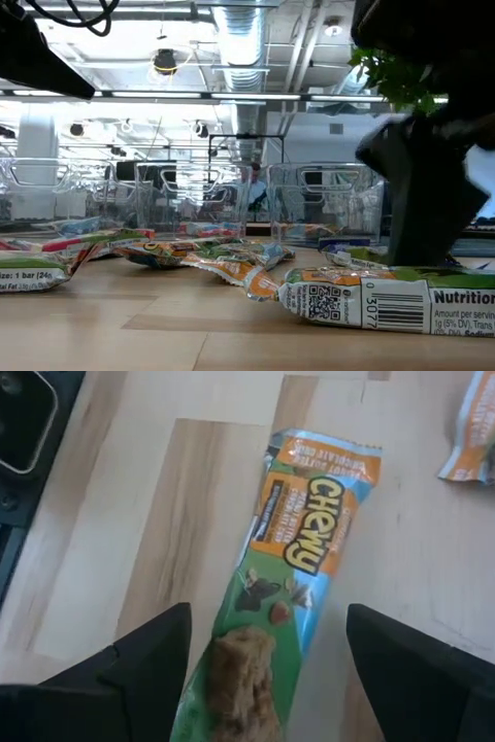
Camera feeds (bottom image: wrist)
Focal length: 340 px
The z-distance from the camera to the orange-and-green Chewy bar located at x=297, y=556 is 11.2 centimetres.
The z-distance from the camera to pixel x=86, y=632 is 13.3 centimetres.
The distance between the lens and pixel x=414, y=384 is 14.0 centimetres.
